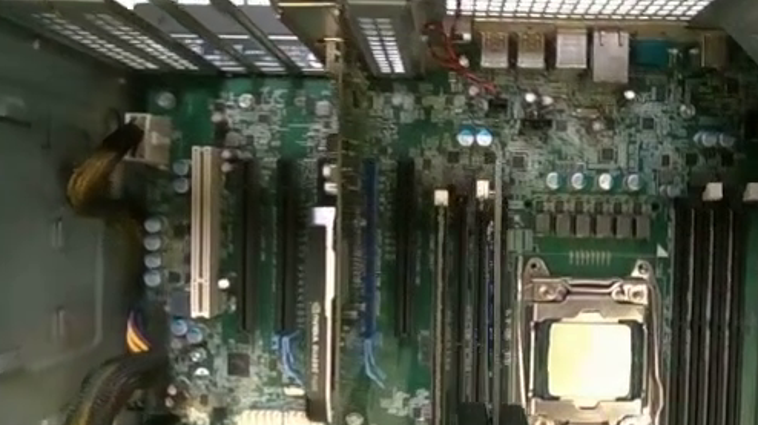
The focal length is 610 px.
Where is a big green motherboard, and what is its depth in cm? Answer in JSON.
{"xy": [376, 256], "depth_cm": 31.5}
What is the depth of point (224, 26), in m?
0.231
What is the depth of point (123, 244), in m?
0.302
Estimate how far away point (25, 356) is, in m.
0.235
